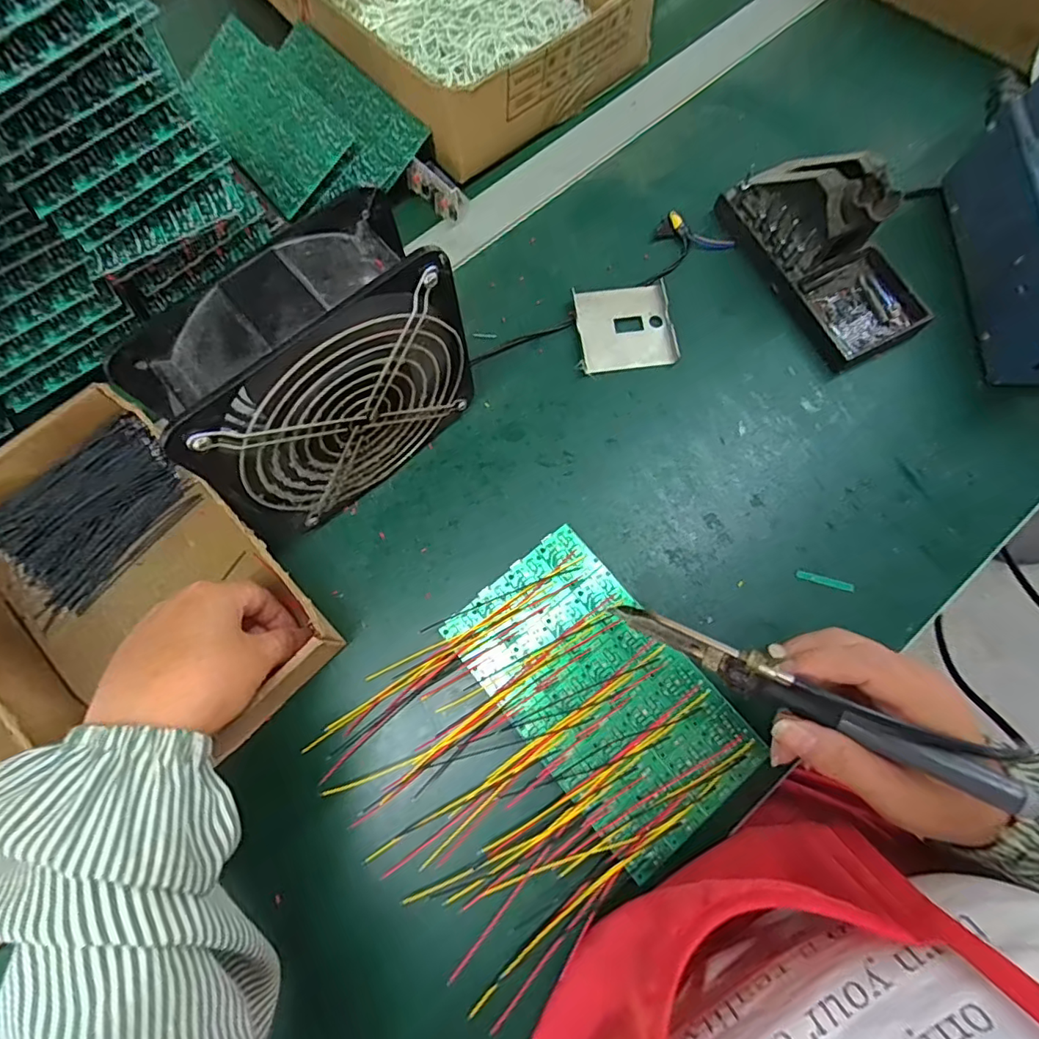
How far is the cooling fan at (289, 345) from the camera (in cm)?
29.8
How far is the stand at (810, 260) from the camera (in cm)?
37.0
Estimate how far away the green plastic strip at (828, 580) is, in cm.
34.4
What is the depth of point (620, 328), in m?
0.39
